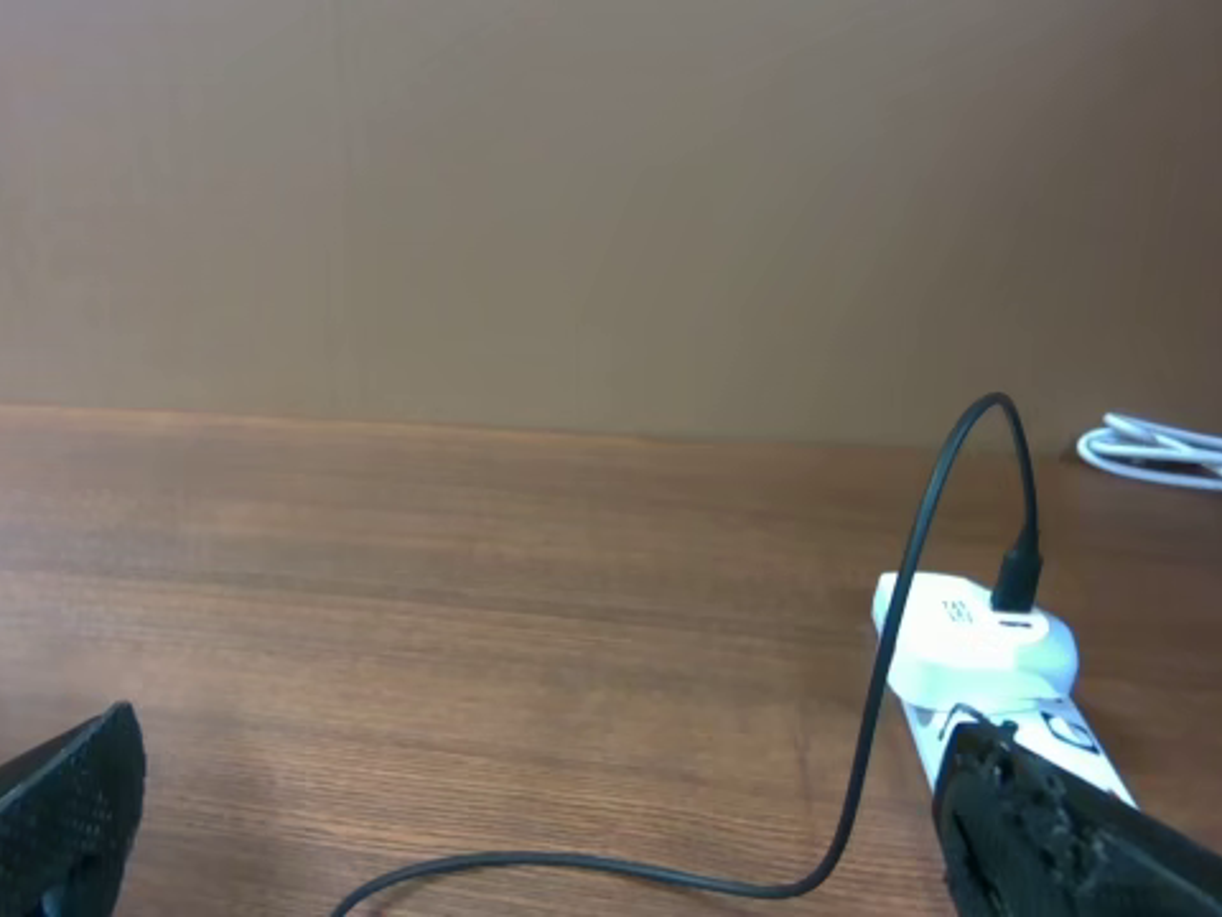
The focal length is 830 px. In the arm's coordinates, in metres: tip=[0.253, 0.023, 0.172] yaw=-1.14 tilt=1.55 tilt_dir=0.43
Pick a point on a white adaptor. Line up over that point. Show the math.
White adaptor: at (983, 658)
Spot straight below the gripper: below the image
Gap right in the image ≈ 0.171 m
Gap up in the image ≈ 0.183 m
Image right, in the arm's axes = (cos(yaw), sin(yaw)) = (cos(-1.14), sin(-1.14)) = (0.418, -0.909)
Image up, in the arm's axes = (-sin(yaw), cos(yaw)) = (0.909, 0.418)
Move = gap right * image right + gap up * image up = 0.171 * (0.418, -0.909) + 0.183 * (0.909, 0.418) = (0.238, -0.079) m
New position = tip + move = (0.253, 0.023) + (0.238, -0.079) = (0.491, -0.056) m
Distance to move = sqrt(0.238^2 + (-0.079)^2) = 0.251 m
Already lined up (within 0.02 m)? 0.251 >= 0.02, so no
